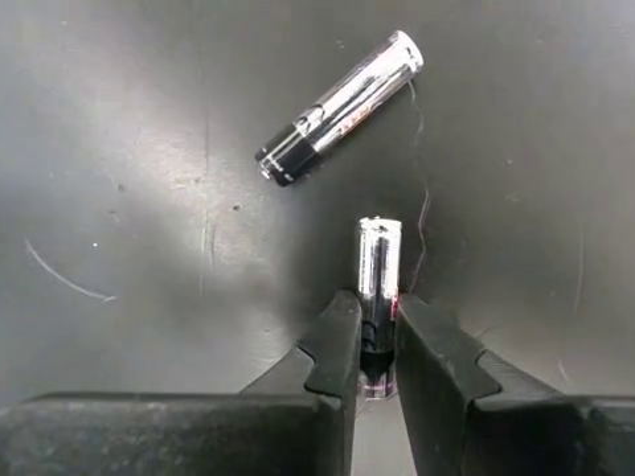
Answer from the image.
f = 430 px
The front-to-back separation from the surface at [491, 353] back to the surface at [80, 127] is 36 millimetres.
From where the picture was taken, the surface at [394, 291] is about 102 millimetres away.
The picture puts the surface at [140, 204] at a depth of 109 millimetres.
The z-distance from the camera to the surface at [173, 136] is 106 millimetres.
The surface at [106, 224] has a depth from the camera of 110 millimetres.
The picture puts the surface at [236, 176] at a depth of 107 millimetres.
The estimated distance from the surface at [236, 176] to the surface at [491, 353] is 71 millimetres.
